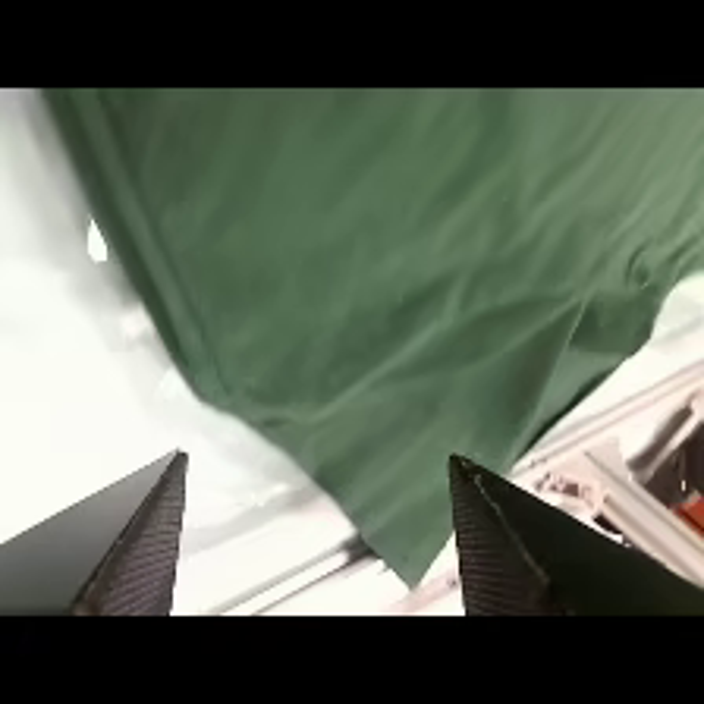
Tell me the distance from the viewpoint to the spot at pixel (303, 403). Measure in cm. 24.4 centimetres
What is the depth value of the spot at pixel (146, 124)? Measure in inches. 5.8 inches
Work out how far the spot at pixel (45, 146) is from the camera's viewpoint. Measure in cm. 14.0 centimetres
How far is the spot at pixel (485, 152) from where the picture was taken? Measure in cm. 22.3 centimetres
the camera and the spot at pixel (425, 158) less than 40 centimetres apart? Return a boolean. true
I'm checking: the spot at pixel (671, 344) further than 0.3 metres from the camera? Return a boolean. true
